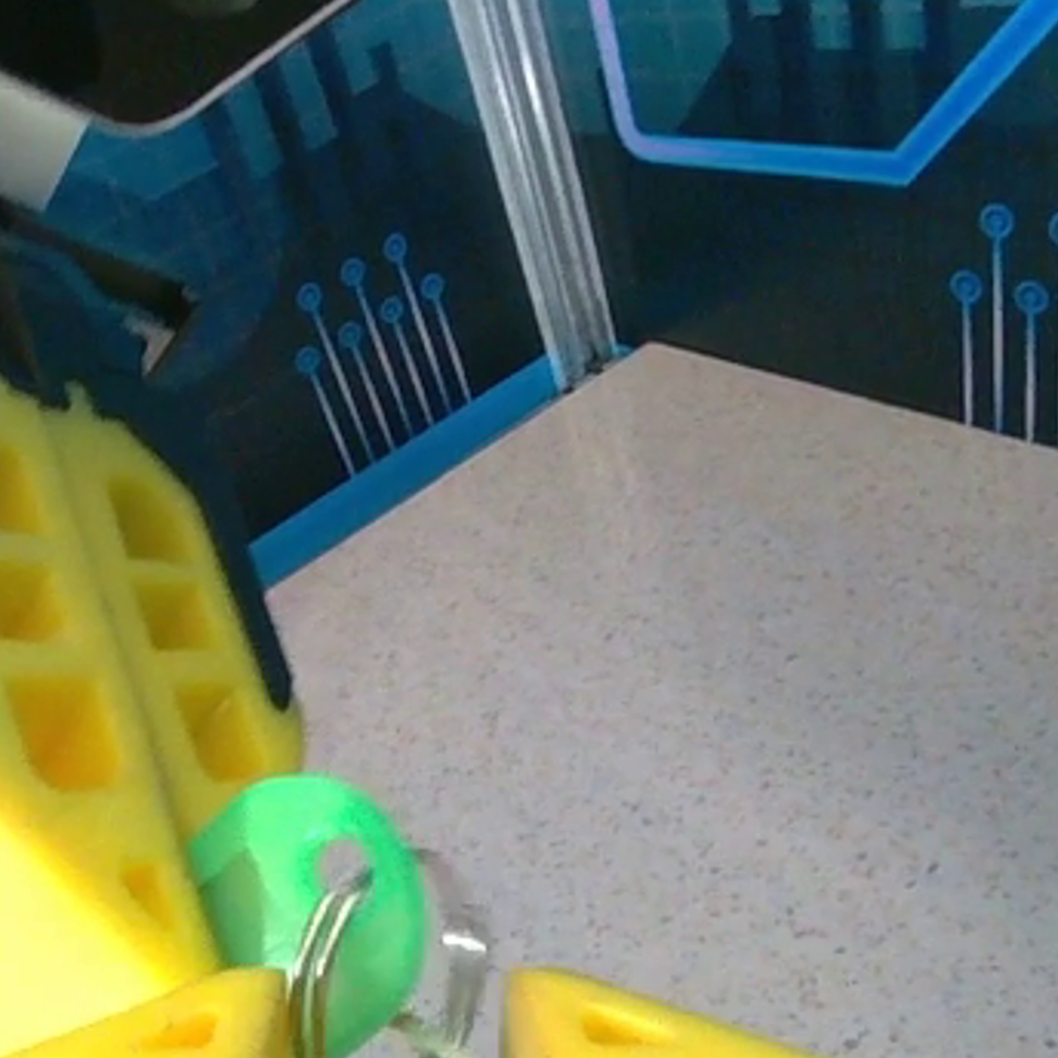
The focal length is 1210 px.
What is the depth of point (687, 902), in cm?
49.0
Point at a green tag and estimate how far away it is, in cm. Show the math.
Pixel: (256, 859)
Edges: (226, 809), (411, 994)
Span in the image = √((411 - 226)² + (994 - 809)²) = 262 px
Physical span ≈ 2.1 cm
Distance = focal length · physical span / span in the image = 1210 · 2.1 / 262 = 9.7 cm
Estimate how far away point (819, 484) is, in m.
0.685
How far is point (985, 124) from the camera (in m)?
0.581
